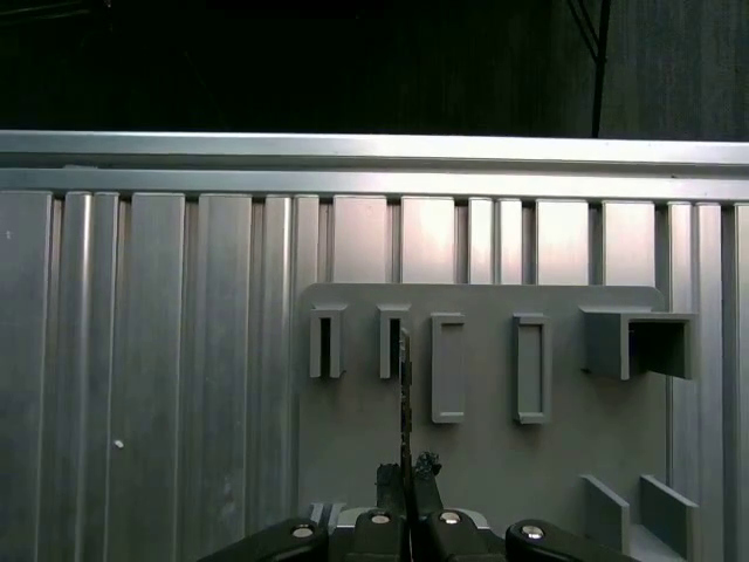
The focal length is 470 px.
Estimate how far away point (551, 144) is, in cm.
27.1
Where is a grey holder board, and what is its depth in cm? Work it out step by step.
Location: (510, 471)
Edge pixels: (300, 406), (665, 410)
Size in the image = √((665 - 300)² + (410 - 406)²) = 365 px
True size ≈ 20.8 cm
Distance from the camera = focal length · true size / size in the image = 470 · 20.8 / 365 = 26.8 cm
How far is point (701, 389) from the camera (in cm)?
26.7
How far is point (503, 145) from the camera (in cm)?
27.0
